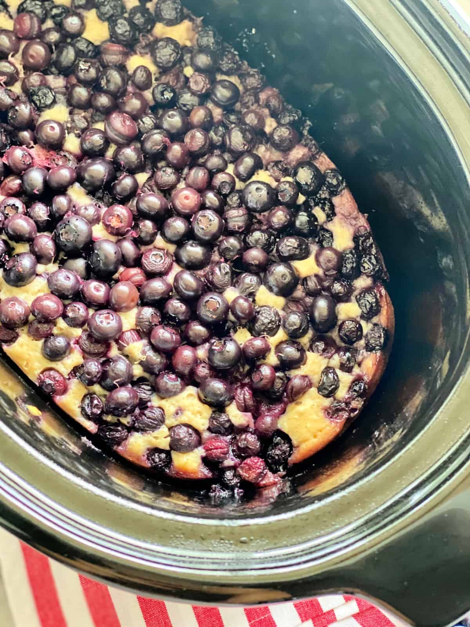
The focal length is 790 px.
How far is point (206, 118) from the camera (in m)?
0.332
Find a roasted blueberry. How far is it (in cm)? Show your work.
Pixel: (279, 452)
Edges: (275, 472), (282, 432)
Size in pixels = sqrt((282 - 275)**2 + (472 - 432)**2) = 41 px
Real size ~ 1.6 cm
Distance = focal length * real size / size in pixels = 790 * 1.6 / 41 = 30.8 cm
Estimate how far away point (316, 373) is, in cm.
32.2
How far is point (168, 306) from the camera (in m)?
0.313
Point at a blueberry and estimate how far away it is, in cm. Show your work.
Pixel: (73, 235)
Edges: (67, 253), (79, 216)
Size in pixels = sqrt((79 - 67)**2 + (253 - 216)**2) = 39 px
Real size ~ 1.5 cm
Distance = focal length * real size / size in pixels = 790 * 1.5 / 39 = 30.4 cm
